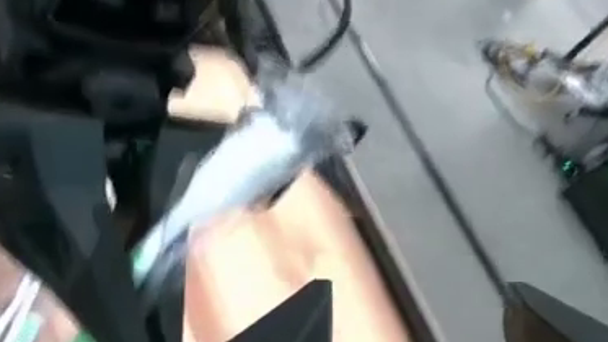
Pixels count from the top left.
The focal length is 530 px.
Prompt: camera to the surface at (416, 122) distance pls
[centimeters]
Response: about 246.8 cm

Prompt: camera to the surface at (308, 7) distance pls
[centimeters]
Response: about 262.1 cm

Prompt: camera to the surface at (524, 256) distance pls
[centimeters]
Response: about 225.7 cm

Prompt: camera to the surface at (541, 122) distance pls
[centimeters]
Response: about 309.8 cm

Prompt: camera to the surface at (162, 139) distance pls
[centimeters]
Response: about 18.1 cm

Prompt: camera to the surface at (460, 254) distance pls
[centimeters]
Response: about 206.3 cm

